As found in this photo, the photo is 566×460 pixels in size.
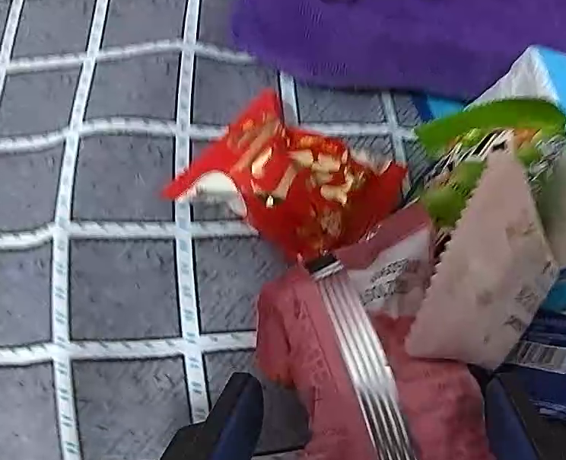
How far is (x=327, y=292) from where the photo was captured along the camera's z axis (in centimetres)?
11.2

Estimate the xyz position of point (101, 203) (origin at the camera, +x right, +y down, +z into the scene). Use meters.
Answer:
(-0.063, -0.010, 0.154)

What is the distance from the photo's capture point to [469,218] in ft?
0.337

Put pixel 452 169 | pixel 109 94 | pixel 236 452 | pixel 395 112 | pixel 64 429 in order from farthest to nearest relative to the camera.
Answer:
pixel 395 112 > pixel 109 94 > pixel 452 169 > pixel 64 429 > pixel 236 452

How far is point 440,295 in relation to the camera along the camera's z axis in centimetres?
10.0

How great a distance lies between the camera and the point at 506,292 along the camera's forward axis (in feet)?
0.356

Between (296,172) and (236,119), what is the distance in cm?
4.4

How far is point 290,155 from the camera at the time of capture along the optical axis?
0.146 meters

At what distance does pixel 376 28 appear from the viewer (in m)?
0.161

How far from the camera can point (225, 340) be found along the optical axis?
14.5 centimetres

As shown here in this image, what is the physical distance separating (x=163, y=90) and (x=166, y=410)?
11.6cm

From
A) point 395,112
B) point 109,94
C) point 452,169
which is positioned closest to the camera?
point 452,169

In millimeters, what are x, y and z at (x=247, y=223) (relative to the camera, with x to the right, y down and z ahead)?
(-12, -2, 162)

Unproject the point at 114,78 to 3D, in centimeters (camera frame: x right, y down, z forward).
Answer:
(-6.9, -6.0, 17.3)

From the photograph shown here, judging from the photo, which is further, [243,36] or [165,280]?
[243,36]

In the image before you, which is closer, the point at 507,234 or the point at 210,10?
the point at 507,234

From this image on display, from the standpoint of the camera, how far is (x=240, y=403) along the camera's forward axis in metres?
0.099

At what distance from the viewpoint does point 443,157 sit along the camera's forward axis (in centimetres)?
16.1

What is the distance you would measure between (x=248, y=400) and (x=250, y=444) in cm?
1.0

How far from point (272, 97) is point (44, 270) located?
0.099 metres

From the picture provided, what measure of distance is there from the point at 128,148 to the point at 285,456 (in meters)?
0.117

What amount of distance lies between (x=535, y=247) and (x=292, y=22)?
0.388 feet

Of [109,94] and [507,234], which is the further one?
[109,94]
